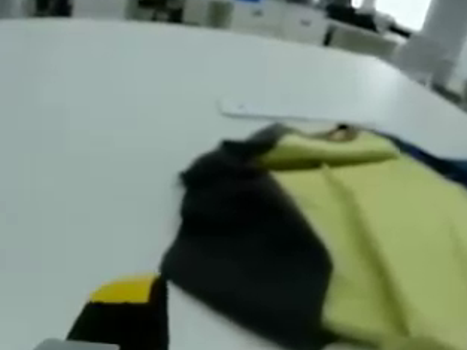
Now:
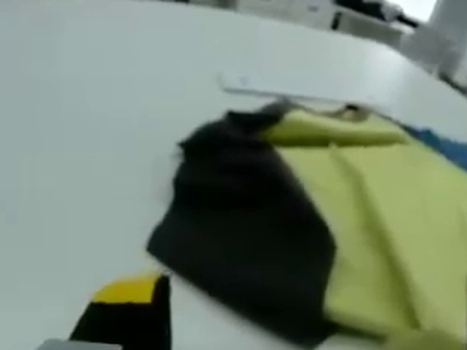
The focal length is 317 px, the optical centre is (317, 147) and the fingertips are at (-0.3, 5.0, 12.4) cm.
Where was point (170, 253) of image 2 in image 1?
[178, 275]
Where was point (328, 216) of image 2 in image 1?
[323, 233]
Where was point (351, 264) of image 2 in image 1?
[345, 277]
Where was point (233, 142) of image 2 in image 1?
[230, 170]
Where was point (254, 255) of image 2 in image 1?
[255, 273]
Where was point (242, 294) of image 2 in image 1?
[244, 309]
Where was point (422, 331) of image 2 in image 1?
[411, 338]
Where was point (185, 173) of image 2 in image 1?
[188, 203]
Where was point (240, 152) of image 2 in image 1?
[237, 180]
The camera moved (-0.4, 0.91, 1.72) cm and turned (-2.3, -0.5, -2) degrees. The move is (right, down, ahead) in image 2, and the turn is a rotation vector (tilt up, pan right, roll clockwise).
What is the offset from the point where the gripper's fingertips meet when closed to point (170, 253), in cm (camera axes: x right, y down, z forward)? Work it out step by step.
In image 1: (178, 275)
Lens distortion: too large to triangulate
Estimated depth ≈ 16.8 cm
Right of the camera ≈ -8.8 cm
Down from the camera ≈ 6.4 cm
From the fingertips = (right, down, depth) − fingertips = (-8.8, 6.4, 16.8) − (-0.3, 5.0, 12.4) = (-8.5, 1.4, 4.4) cm
If I closed now, would that point be between the fingertips? no
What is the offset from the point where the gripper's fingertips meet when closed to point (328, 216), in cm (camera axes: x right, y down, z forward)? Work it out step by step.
In image 1: (323, 233)
Lens distortion: small
Without the rotation = (323, 233) rotated by (2.3, 0.5, 2) degrees = (323, 220)
Shift in x = 323 − 328 = -5 px, too small to triangulate
Estimated depth ≈ 24.2 cm
Right of the camera = (x − centre x) × depth / focal length = (328 − 317) × 24.2 / 317 = 0.8 cm
Down from the camera = (y − centre y) × depth / focal length = (216 − 147) × 24.2 / 317 = 5.3 cm
From the fingertips = (right, down, depth) − fingertips = (0.8, 5.3, 24.2) − (-0.3, 5.0, 12.4) = (1.1, 0.3, 11.8) cm
If I closed now, would that point be between the fingertips? no
